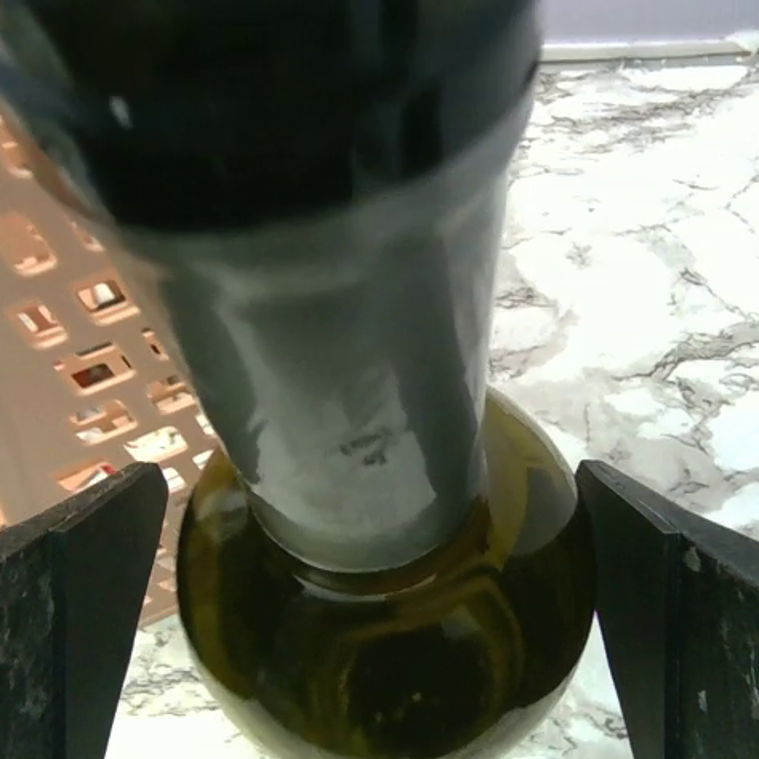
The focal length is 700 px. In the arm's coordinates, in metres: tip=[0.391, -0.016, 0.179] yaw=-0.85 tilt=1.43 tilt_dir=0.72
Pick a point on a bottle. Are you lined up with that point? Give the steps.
Bottle: pixel (274, 140)
Going straight down, the gripper lands at: (401, 643)
Offset right in the picture ≈ 0.003 m
Offset up in the picture ≈ -0.025 m, after correcting for the viewing angle (in raw pixels, the point is above the landing spot)
Picture right, in the arm's axes = (cos(yaw), sin(yaw)) = (cos(-0.85), sin(-0.85)) = (0.660, -0.751)
Picture up, in the arm's axes = (-sin(yaw), cos(yaw)) = (0.751, 0.660)
Move = offset right × picture right + offset up × picture up = 0.003 × (0.660, -0.751) + (-0.025) × (0.751, 0.660) = (-0.017, -0.019) m
New position = tip + move = (0.391, -0.016) + (-0.017, -0.019) = (0.374, -0.035) m
Length of the move = √((-0.017)² + (-0.019)²) = 0.025 m
Lined up (within 0.02 m)? 0.025 ≥ 0.02, so no
